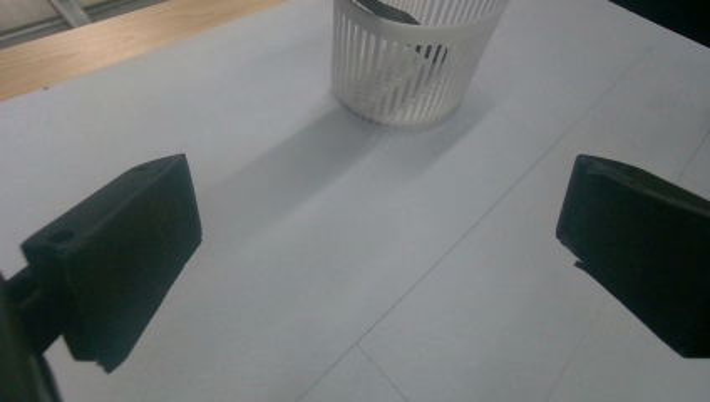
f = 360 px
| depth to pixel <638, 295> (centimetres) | 7.0 |
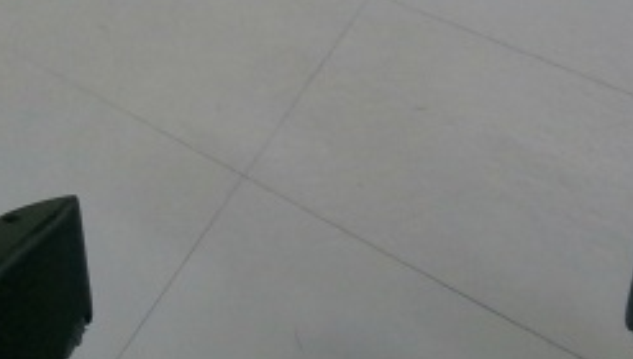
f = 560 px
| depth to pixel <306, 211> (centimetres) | 19.1 |
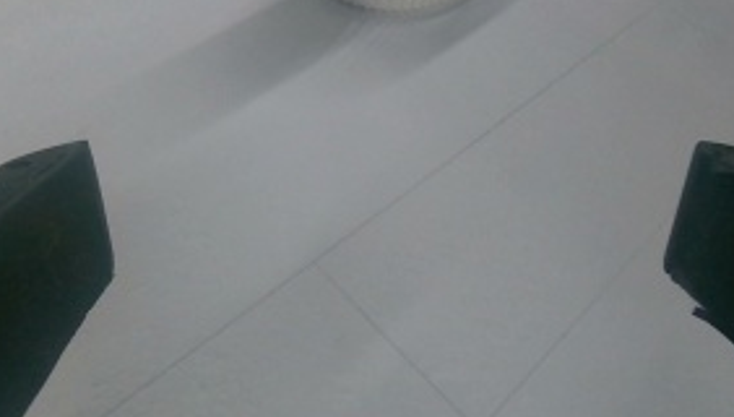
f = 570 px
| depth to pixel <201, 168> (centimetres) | 26.0 |
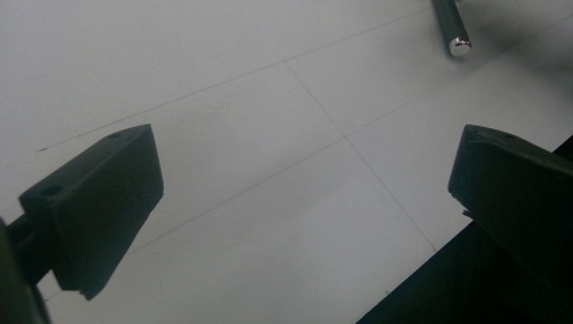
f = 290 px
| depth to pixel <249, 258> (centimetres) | 18.4 |
